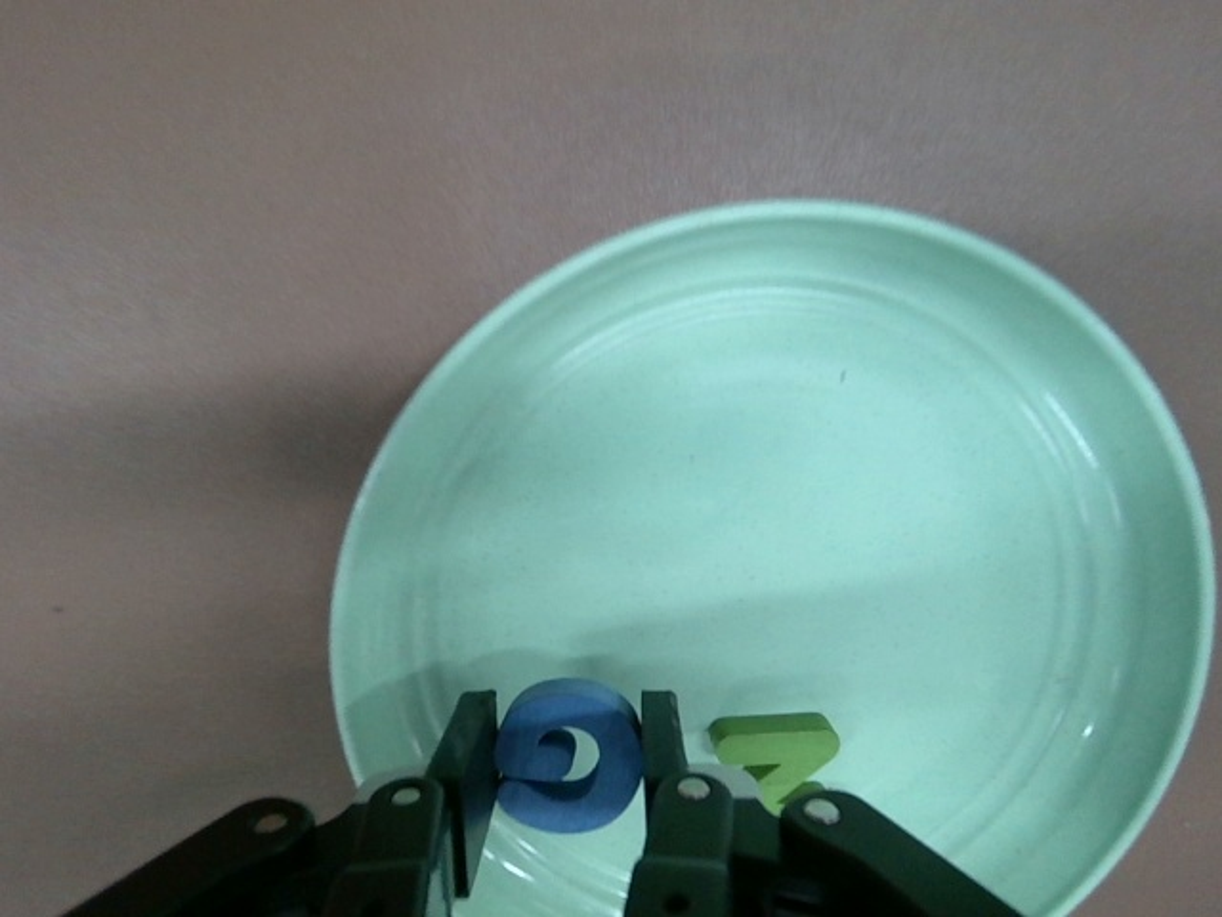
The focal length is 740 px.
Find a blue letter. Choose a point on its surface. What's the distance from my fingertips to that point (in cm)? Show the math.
Where the fingertips would meet: at (566, 730), depth ≈ 16.4 cm
Blue letter: at (566, 755), depth ≈ 15.4 cm
Ahead = object depth − fingertip depth = 15.4 − 16.4 = -1.0 cm
Right of the fingertips ≈ 0.1 cm
Down from the fingertips ≈ 0.2 cm
Total distance = √(ahead² + right² + down²) = √((-1.0)² + 0.1² + 0.2²) = 1.0 cm
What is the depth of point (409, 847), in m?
0.10
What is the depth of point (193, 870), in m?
0.10
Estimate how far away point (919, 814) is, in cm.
19.4
